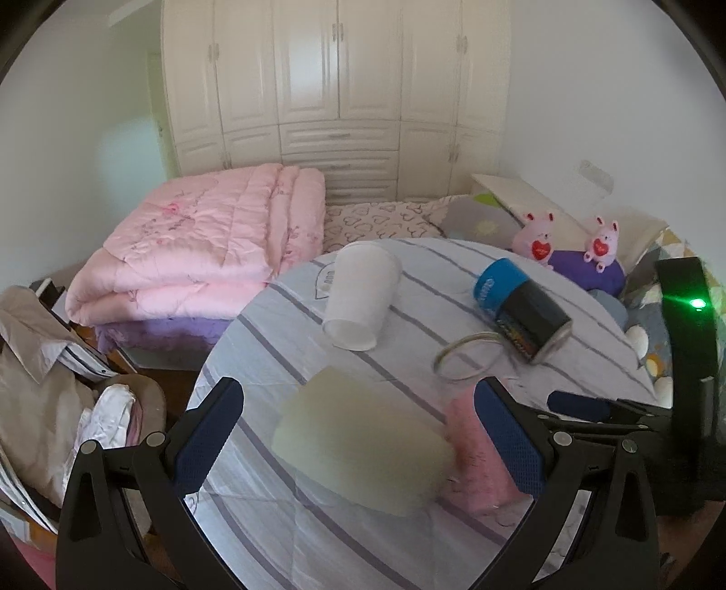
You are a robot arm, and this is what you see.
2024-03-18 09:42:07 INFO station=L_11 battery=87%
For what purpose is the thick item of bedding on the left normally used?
It is normally used to keep a person warm while sleeping.
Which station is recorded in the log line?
L_11
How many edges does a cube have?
Twelve edges
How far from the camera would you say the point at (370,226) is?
around 51.9 inches
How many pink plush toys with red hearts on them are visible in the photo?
There are two pink plush toys with red hearts.
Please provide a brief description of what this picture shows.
The picture shows a bedroom viewed from behind a dark gripper, with several objects on a round table covered in a striped cloth, a pink quilt on a bed, and white cabinets along the back wall.
